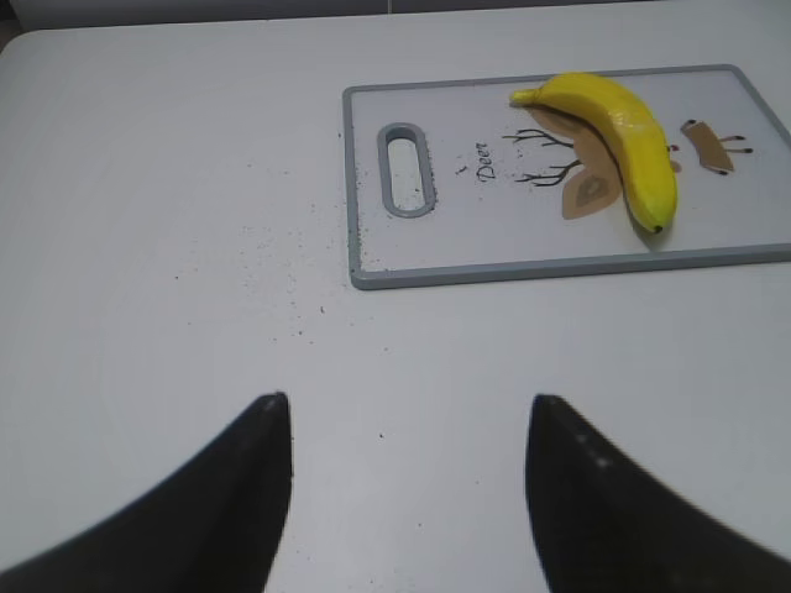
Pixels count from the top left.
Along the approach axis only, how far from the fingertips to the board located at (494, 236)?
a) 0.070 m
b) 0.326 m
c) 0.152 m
b
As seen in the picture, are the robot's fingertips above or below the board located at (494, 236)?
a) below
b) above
a
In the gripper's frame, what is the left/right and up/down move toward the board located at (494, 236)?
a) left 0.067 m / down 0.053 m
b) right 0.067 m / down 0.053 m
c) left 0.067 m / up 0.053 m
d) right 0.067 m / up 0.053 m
b
